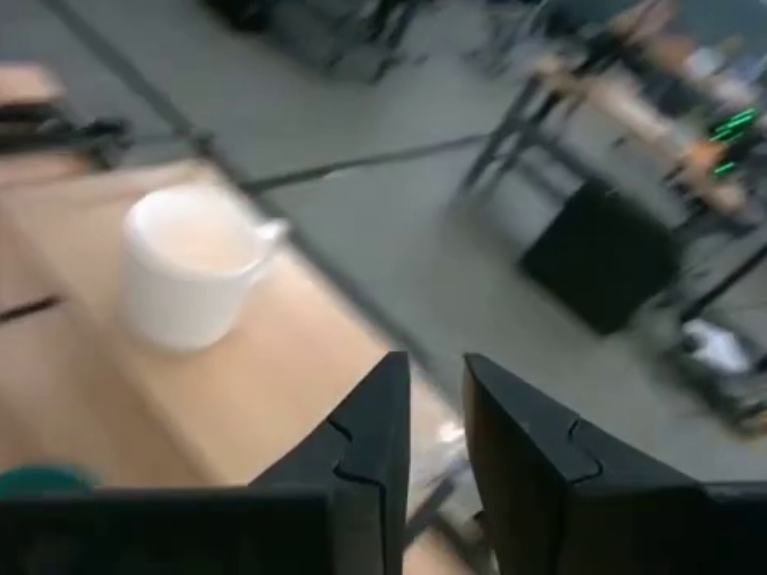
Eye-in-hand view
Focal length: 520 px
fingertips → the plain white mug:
11 inches
